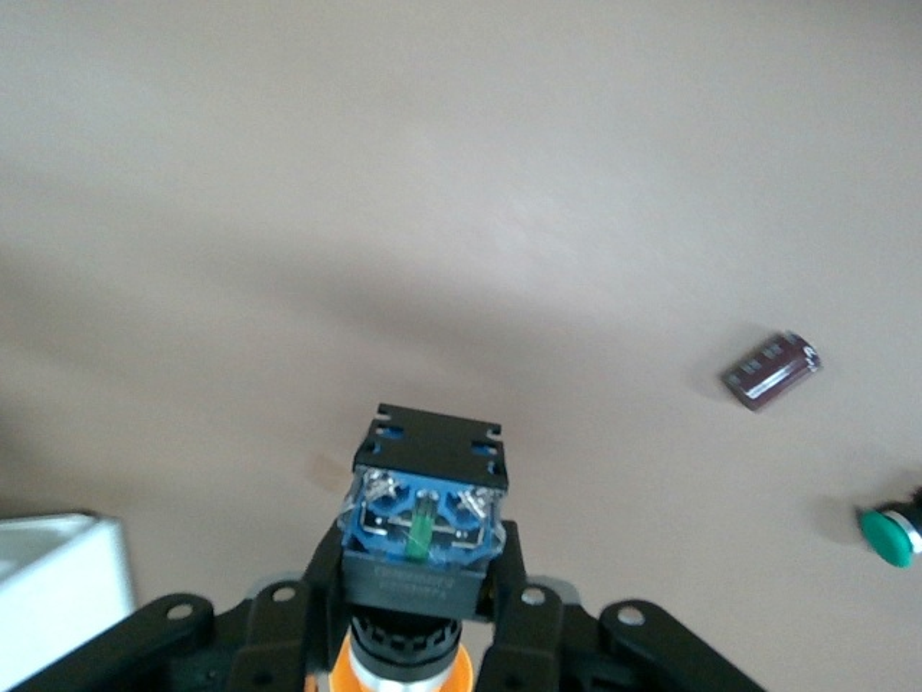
### Please check if the dark maroon cylinder's width goes beyond 2 cm.
[A] Yes
[B] No
[A]

### How far is the dark maroon cylinder from me, looking through this camera?
[A] 11.6 cm
[B] 62.6 cm
[C] 35.7 cm
[D] 20.3 cm
[C]

### From the image, estimate how long the dark maroon cylinder really is.
[A] 11.4 cm
[B] 5.6 cm
[B]

